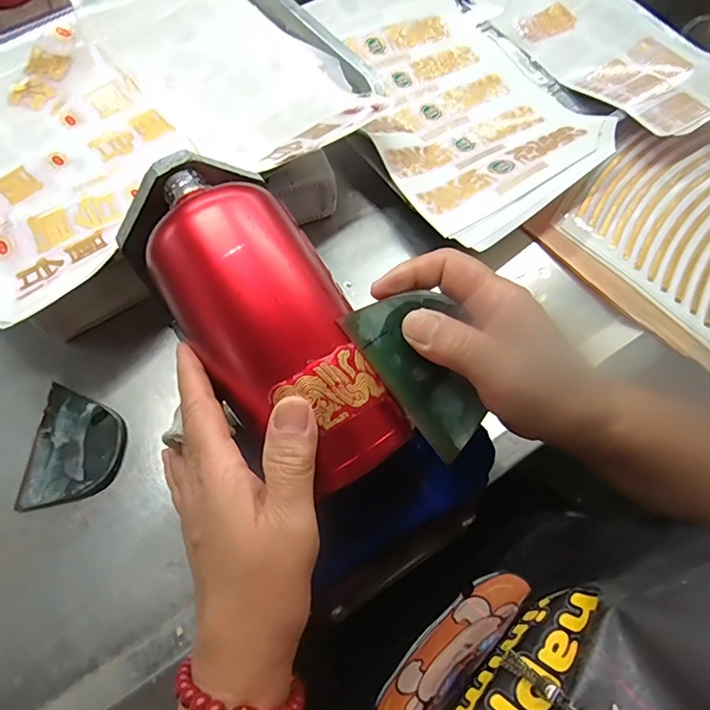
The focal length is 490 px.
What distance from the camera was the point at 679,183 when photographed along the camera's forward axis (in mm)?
435

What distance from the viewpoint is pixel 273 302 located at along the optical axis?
0.26 metres

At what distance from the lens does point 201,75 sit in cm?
41.7

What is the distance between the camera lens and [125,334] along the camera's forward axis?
1.241ft

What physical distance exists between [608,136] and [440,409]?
1.070ft

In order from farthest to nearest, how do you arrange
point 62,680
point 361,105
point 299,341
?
point 361,105
point 62,680
point 299,341

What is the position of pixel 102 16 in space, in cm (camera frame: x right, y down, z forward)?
(-21.7, -29.1, 42.6)

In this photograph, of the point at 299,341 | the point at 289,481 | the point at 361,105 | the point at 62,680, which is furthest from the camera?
the point at 361,105

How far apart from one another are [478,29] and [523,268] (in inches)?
11.43

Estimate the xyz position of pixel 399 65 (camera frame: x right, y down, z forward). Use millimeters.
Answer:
(44, -284, 486)

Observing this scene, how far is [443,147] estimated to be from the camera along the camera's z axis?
447 millimetres

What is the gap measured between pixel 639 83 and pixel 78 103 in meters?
0.50

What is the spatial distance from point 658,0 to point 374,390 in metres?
0.94

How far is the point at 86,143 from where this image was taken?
0.38 m

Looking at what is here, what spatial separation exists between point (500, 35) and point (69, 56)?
0.42m

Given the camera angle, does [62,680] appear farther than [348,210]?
No

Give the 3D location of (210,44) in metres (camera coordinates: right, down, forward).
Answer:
(-0.126, -0.270, 0.430)

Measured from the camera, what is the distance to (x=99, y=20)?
1.394 ft

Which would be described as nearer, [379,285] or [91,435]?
[379,285]

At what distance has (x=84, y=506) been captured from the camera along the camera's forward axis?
322mm

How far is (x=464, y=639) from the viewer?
31.6 cm

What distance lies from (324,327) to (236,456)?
0.08 metres

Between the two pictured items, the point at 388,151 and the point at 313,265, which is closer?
the point at 313,265
